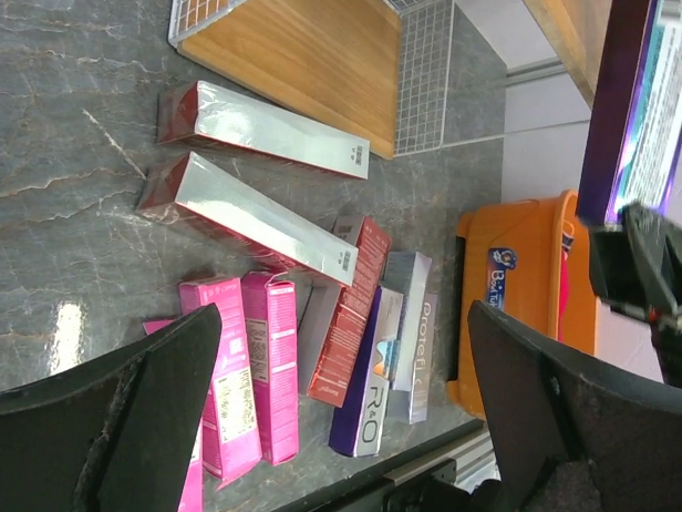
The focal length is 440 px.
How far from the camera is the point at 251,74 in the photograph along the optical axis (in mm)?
380

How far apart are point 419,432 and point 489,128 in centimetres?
56.3

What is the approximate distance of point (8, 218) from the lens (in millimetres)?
264

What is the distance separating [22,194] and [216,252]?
0.14 m

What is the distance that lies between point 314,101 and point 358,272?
180mm

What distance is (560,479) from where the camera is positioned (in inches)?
3.31

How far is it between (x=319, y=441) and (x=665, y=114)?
0.43 meters

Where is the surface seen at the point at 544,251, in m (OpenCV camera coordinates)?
(0.283, -0.007, 0.597)

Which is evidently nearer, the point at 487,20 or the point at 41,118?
the point at 41,118

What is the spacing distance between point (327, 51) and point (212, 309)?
1.281 ft

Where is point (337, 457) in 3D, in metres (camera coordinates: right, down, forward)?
(-0.004, 0.231, 0.495)

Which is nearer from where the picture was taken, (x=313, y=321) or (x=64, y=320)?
(x=64, y=320)

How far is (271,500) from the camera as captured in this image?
421 millimetres

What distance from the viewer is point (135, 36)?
0.32 m

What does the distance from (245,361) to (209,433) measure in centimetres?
6.2

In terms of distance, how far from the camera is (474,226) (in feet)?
2.27

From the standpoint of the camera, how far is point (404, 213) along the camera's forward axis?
0.60 metres

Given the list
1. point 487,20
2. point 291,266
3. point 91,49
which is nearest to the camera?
point 91,49

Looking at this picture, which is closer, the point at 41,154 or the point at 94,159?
the point at 41,154

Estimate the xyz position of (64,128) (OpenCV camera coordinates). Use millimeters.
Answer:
(-181, -84, 286)

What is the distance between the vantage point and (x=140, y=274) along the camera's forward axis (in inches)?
12.74

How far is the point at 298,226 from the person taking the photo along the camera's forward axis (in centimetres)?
36.2

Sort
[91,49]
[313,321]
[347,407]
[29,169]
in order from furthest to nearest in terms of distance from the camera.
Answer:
1. [347,407]
2. [313,321]
3. [91,49]
4. [29,169]
